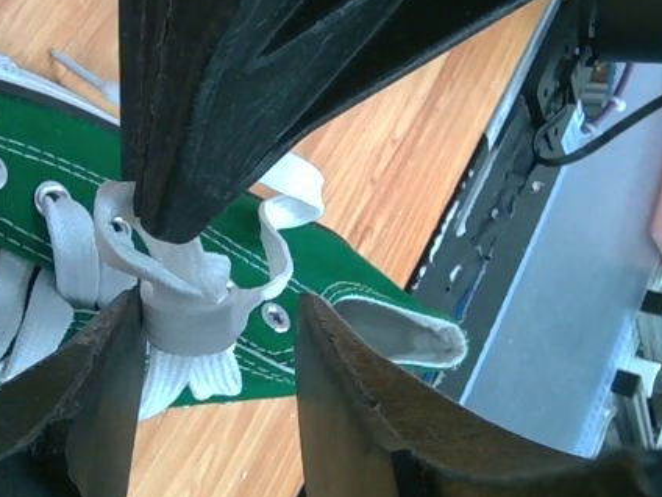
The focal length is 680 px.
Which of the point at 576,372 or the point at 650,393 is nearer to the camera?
the point at 576,372

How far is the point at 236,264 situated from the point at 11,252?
62 mm

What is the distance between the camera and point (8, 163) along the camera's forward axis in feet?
0.463

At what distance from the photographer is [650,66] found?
63.2cm

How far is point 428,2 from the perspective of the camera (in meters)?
0.104

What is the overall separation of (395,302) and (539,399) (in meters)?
0.422

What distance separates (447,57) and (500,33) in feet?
0.214

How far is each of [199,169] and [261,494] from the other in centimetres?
25.7

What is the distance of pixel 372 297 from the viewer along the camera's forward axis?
237 millimetres

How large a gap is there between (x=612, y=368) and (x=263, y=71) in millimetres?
820

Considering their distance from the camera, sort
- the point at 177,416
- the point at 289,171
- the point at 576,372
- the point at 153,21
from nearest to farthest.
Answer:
the point at 153,21
the point at 289,171
the point at 177,416
the point at 576,372

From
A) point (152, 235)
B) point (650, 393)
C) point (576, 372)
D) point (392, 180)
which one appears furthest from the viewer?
point (650, 393)

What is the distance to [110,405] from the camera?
0.314 ft

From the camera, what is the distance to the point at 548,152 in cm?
50.3

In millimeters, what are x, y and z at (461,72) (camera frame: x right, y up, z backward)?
(71, 98, -387)

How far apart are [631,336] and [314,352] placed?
2.735 feet

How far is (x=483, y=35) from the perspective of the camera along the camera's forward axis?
15.77 inches

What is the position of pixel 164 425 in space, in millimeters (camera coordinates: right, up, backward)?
(-64, -68, -256)

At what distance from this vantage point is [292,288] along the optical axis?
0.199 m

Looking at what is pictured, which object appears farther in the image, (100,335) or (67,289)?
(67,289)

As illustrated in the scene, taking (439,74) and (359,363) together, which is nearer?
(359,363)

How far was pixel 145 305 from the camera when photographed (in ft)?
0.428

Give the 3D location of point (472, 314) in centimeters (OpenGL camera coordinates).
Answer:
(9.0, -4.3, -46.3)
